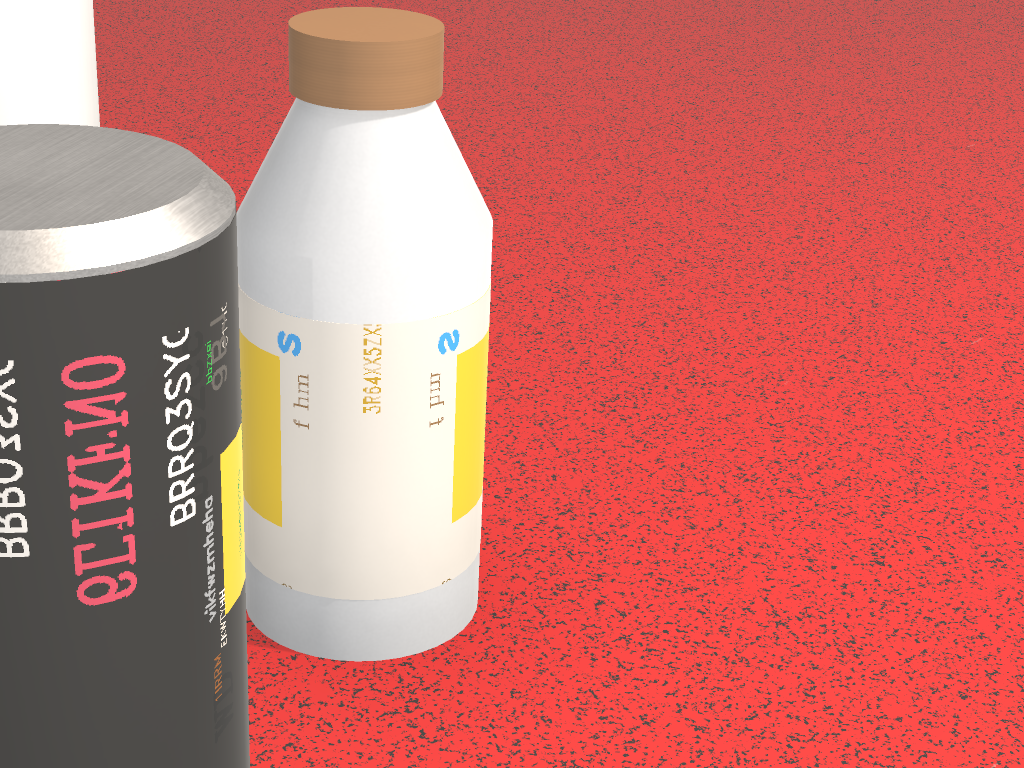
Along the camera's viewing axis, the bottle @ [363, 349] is 13.1 inches out.
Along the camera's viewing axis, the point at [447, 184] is 13.2 inches out.
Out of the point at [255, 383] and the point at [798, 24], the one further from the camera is the point at [798, 24].
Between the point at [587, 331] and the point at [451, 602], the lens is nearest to the point at [451, 602].
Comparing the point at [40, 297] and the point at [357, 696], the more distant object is the point at [357, 696].
